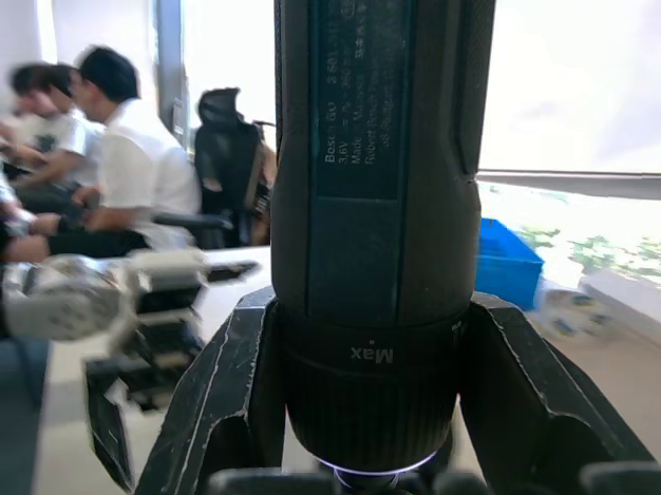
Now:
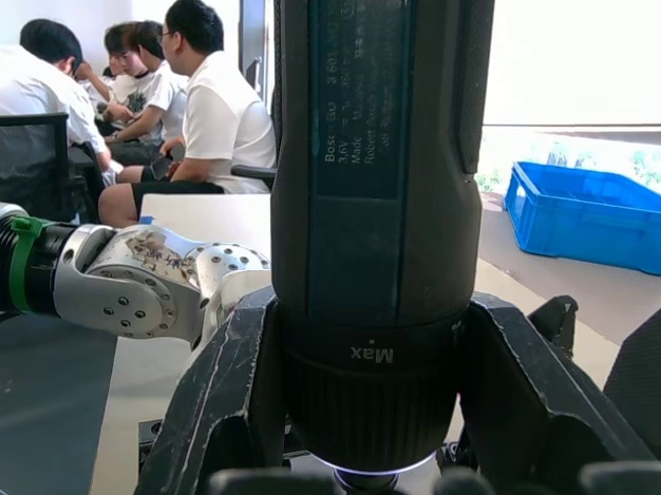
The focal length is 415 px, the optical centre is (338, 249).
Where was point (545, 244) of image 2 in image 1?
hidden
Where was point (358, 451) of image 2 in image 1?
on the gripper
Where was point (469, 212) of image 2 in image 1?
on the gripper
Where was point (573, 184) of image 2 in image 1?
hidden
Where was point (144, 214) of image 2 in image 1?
hidden
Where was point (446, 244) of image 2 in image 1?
on the gripper
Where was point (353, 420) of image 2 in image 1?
on the gripper
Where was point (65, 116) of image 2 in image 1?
out of view
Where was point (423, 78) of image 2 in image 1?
on the gripper
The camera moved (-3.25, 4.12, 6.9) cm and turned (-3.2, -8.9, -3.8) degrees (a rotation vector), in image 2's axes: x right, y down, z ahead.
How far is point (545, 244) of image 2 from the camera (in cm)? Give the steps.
In image 1: hidden, so can't triangulate
Estimated depth ≈ 55.6 cm
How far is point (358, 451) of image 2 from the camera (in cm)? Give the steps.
In image 1: it moves with the camera, so can't triangulate
Estimated depth ≈ 7.9 cm
